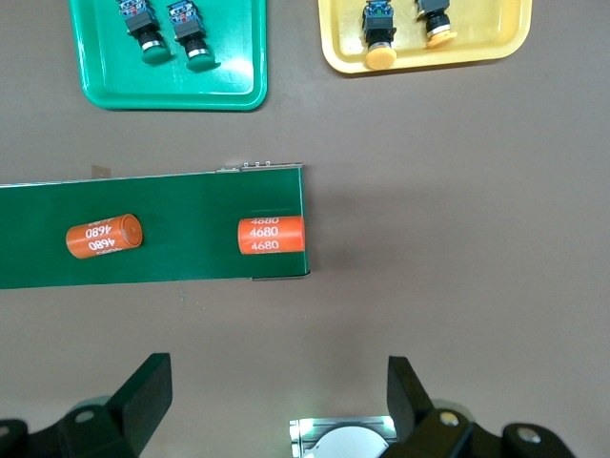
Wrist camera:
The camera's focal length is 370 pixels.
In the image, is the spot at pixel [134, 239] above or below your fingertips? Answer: Above.
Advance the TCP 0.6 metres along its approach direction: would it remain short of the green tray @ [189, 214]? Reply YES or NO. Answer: NO.
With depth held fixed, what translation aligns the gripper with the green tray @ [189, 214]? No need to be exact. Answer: 0.15 metres to the left, then 0.04 metres up.
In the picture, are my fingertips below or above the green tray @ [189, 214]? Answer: Below.
